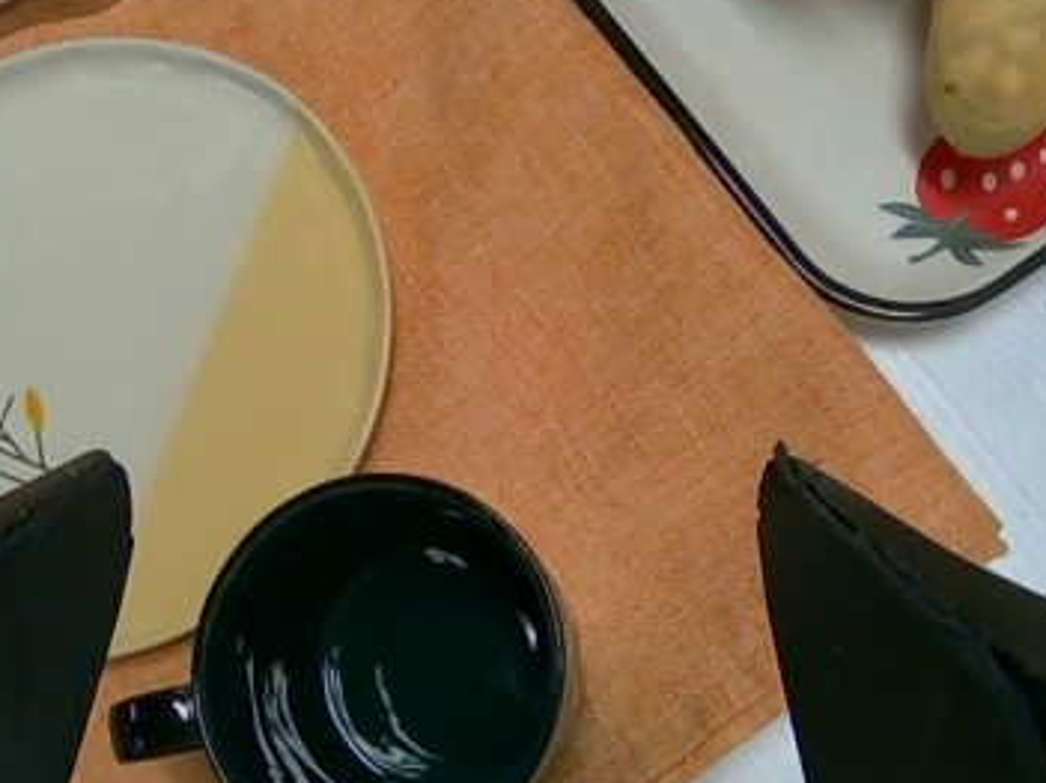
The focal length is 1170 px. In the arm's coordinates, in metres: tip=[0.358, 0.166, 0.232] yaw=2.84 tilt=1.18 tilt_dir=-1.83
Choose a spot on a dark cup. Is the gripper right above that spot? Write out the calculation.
Dark cup: at (376, 701)
Where the gripper would land: (523, 579)
Gap right in the picture ≈ -0.049 m
Gap up in the picture ≈ -0.027 m
Picture right, in the arm's axes = (cos(yaw), sin(yaw)) = (cos(2.84), sin(2.84)) = (-0.955, 0.297)
Picture up, in the arm's axes = (-sin(yaw), cos(yaw)) = (-0.297, -0.955)
Move = gap right × picture right + gap up × picture up = -0.049 × (-0.955, 0.297) + (-0.027) × (-0.297, -0.955) = (0.055, 0.011) m
Goal = tip + move = (0.358, 0.166) + (0.055, 0.011) = (0.413, 0.177) m
Distance to move = √(0.055² + 0.011²) = 0.056 m
Lined up (within 0.02 m)? 0.056 ≥ 0.02, so no
